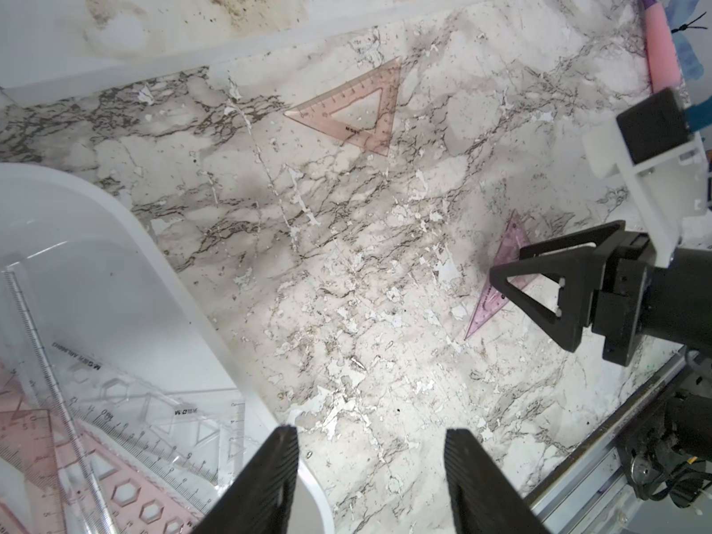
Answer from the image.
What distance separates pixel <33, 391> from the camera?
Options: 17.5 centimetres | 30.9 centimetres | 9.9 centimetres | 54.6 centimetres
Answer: 17.5 centimetres
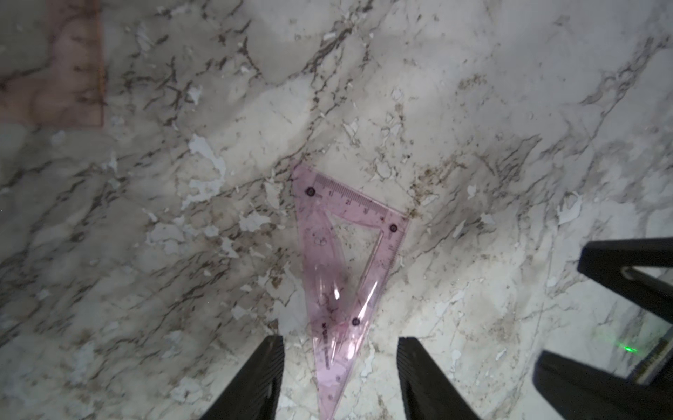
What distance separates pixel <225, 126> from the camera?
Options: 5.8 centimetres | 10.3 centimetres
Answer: 10.3 centimetres
